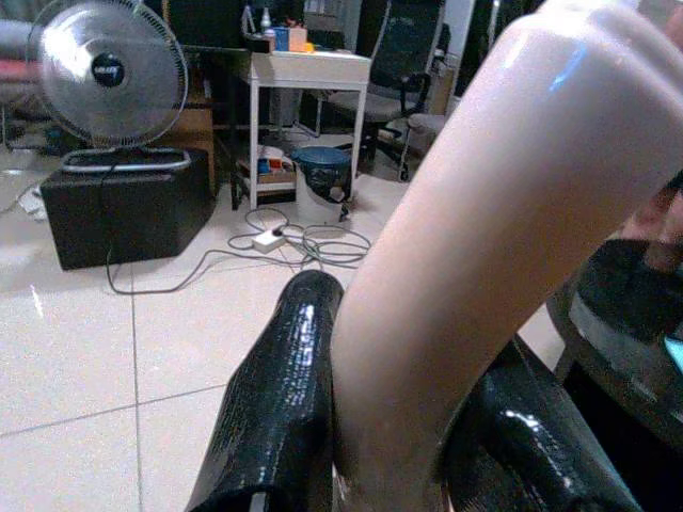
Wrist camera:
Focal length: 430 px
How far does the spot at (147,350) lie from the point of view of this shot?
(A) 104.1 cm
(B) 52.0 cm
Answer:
A
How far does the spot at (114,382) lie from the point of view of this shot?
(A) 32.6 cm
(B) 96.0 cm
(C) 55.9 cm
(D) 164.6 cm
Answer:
B
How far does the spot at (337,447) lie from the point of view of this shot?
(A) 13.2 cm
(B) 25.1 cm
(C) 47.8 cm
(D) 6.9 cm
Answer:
D
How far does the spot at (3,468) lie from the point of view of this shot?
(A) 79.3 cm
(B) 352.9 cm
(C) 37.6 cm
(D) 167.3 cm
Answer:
A
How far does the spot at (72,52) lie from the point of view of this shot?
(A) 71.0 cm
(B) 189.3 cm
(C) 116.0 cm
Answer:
C
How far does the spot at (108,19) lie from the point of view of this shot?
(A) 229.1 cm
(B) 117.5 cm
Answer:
B
